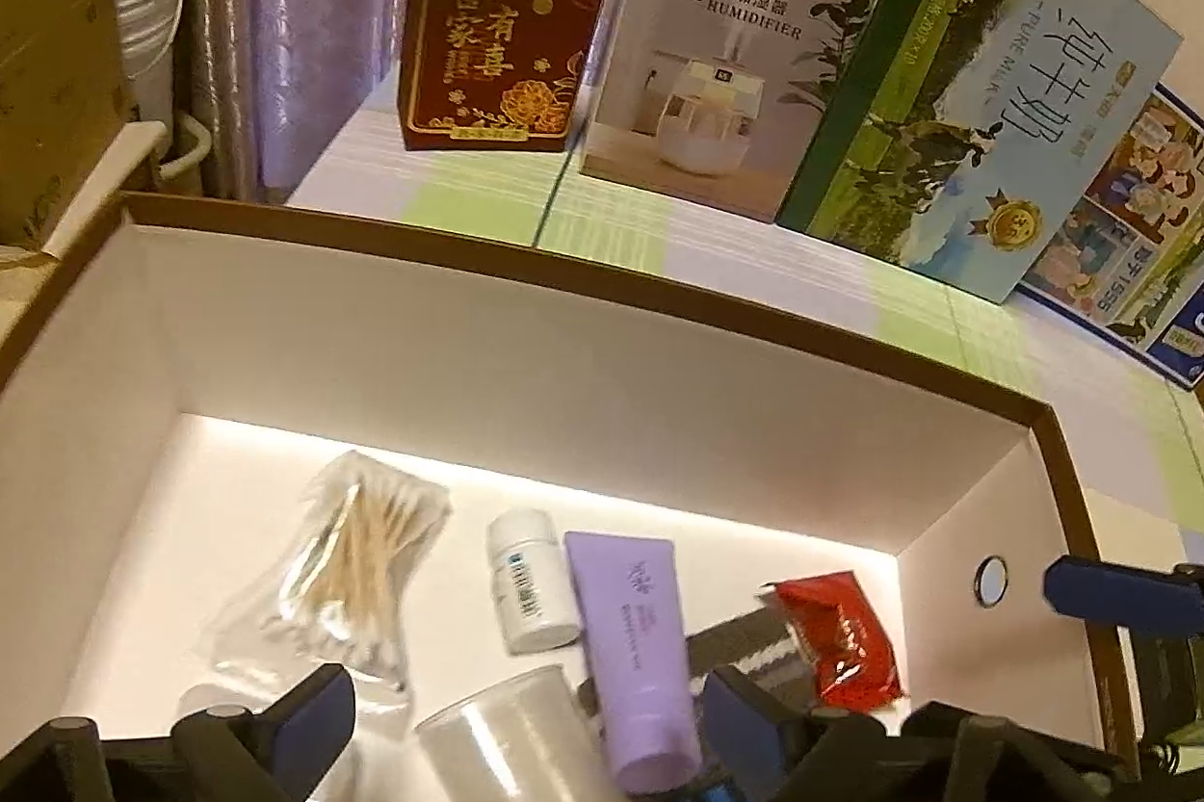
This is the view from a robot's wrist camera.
Quick check: width of the lilac tube? Give it in centimeters. Round it.

About 3 cm

Can you tell me whether the lilac tube or the box near (739, 23) is closer to the camera?

The lilac tube

How distant is the lilac tube near (626, 580) from the box near (739, 23)? Give it in centimeters. Round it.

About 31 cm

